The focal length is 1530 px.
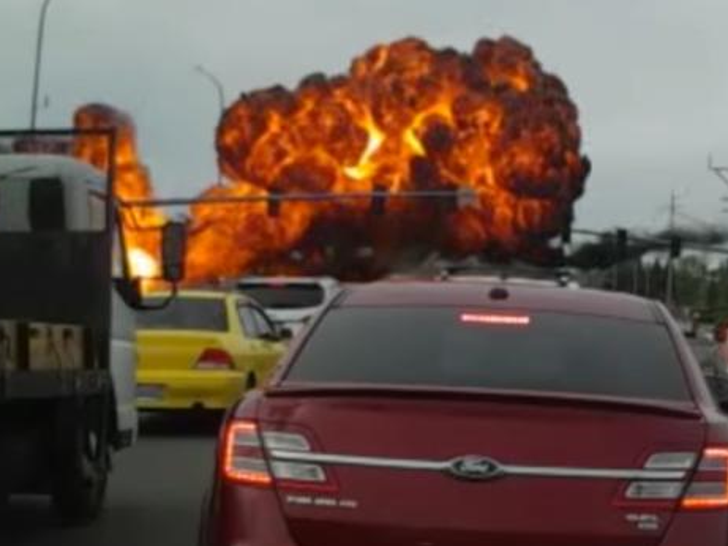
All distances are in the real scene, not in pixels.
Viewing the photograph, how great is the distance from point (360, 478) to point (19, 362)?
2950 millimetres

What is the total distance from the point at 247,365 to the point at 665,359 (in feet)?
34.9

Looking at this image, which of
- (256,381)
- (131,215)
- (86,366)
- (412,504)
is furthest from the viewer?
(256,381)

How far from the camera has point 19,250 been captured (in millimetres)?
8984

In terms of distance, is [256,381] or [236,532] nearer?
[236,532]

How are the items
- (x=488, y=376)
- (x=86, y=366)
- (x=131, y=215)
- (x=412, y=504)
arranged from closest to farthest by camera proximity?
(x=412, y=504)
(x=488, y=376)
(x=86, y=366)
(x=131, y=215)

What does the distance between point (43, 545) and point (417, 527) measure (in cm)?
496

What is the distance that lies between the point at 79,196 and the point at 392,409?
16.9 ft

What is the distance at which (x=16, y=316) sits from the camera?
29.6 feet

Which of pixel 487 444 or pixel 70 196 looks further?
pixel 70 196

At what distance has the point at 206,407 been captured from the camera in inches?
612

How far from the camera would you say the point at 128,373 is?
429 inches

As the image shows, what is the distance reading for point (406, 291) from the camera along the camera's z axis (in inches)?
242

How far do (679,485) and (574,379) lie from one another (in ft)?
2.68

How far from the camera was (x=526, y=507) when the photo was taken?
4569 millimetres

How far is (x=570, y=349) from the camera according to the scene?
560 cm

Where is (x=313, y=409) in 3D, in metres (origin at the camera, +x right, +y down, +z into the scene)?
(-0.16, 0.44, 4.88)

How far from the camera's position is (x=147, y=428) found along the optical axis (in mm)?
16542

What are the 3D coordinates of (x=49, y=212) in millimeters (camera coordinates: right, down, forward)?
(-1892, -366, 9270)

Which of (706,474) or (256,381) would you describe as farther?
(256,381)

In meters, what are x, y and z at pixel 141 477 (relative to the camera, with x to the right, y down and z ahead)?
(-1.78, 1.63, 12.25)

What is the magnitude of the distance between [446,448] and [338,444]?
0.34 metres

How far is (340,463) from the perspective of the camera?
15.4 feet
